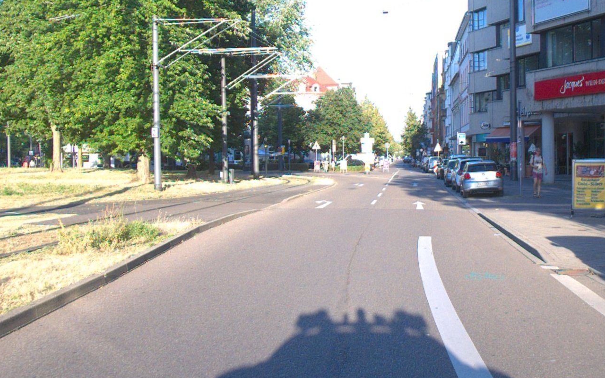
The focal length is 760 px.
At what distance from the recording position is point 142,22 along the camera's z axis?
3444 cm

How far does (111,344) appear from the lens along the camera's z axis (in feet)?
21.5

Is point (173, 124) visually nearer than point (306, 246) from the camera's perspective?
No

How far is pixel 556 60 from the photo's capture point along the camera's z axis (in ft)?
125

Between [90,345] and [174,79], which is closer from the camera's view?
[90,345]

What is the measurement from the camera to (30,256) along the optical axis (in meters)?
12.3

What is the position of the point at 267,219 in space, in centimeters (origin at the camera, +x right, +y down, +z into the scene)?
(-92, 75, 2040)

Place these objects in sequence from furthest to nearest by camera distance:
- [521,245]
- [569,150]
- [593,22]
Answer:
[569,150], [593,22], [521,245]

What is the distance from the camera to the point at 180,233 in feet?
49.9

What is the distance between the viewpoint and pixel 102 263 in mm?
10819

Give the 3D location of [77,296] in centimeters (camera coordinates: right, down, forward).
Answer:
(-234, 107, 824)

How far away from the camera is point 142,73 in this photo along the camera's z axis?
120ft

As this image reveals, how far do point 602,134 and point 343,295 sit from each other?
46.8 metres

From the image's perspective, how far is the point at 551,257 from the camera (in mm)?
11614

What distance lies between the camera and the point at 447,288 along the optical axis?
9.12 meters

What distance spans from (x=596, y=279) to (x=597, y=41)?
3281cm

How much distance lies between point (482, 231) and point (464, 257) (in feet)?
14.9

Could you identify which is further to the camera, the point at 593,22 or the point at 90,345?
the point at 593,22

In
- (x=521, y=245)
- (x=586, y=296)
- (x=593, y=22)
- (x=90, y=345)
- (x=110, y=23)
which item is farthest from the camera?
(x=593, y=22)

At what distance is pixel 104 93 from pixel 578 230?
2625 cm

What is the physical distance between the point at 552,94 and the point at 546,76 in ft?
3.70

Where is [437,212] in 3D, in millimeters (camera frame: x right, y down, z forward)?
(3933, 671, 22089)

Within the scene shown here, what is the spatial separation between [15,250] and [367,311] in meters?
7.78
